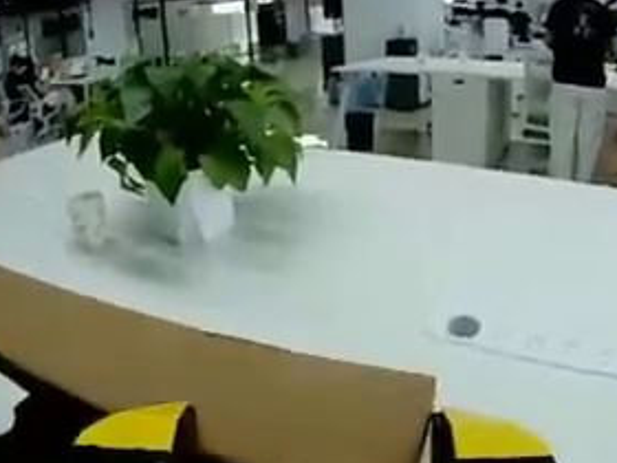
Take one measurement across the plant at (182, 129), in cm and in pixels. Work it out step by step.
Physical size ≈ 16.0 cm
Endpoints: (176, 60), (187, 174)
Size in the image = √((187 − 176)² + (174 − 60)²) = 115 px
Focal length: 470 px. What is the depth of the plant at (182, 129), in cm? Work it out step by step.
Distance from the camera = focal length × physical size ÷ size in the image = 470 × 16.0 ÷ 115 = 65.4 cm
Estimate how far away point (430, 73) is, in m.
3.072
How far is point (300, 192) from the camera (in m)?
0.929
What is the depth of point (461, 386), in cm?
40.5
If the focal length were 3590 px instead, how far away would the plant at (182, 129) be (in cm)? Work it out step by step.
Distance from the camera = focal length × physical size ÷ size in the image = 3590 × 16.0 ÷ 115 = 499.5 cm
